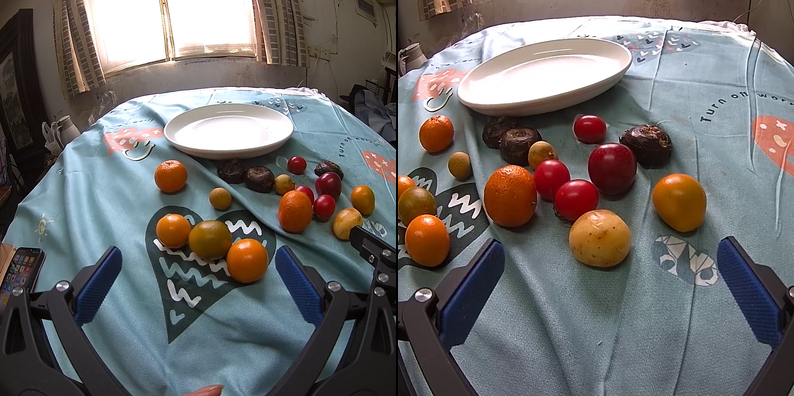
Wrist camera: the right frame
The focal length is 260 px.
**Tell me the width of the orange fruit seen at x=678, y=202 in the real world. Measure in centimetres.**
approximately 3.6 cm

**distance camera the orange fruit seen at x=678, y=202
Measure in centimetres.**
approximately 16.5 cm

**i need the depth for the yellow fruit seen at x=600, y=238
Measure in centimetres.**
approximately 14.2 cm

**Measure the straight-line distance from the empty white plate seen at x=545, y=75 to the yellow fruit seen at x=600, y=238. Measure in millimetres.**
approximately 307 mm

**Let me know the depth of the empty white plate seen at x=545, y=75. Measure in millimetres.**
approximately 368 mm

